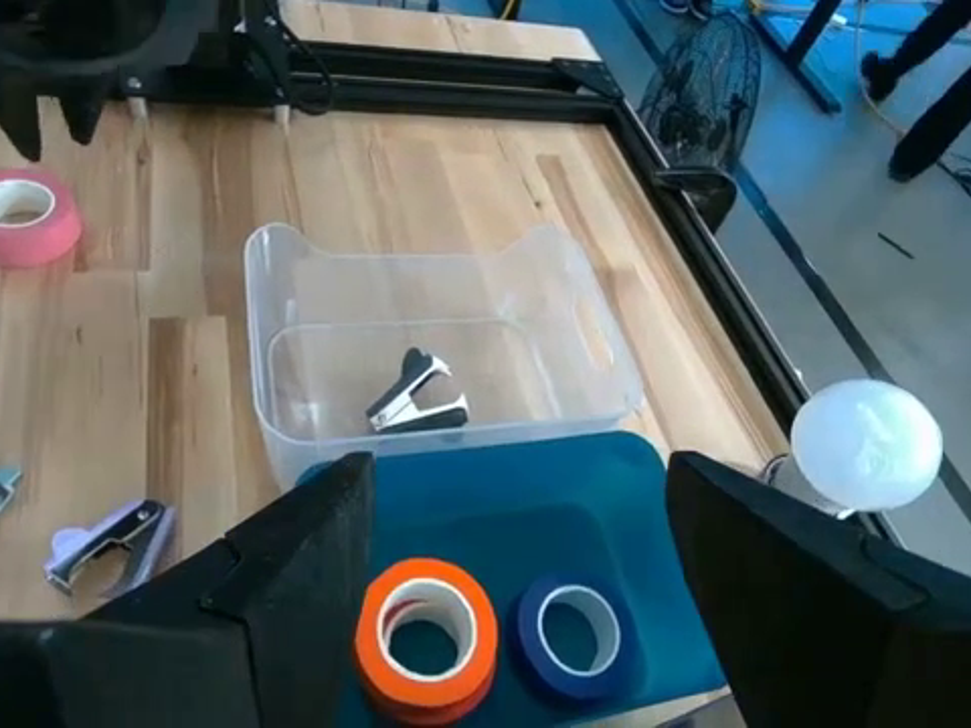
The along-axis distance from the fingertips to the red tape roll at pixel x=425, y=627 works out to 14.7 cm.
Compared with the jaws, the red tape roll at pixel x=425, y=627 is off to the left.
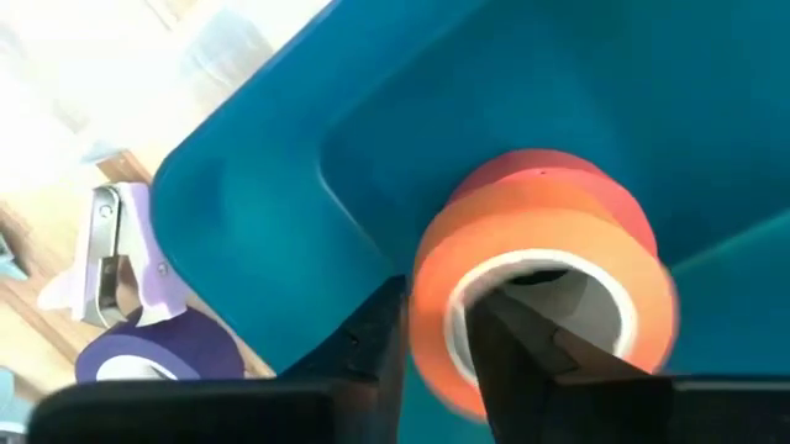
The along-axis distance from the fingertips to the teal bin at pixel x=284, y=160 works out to 2.7 cm.
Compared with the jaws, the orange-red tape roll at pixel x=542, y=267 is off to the right.
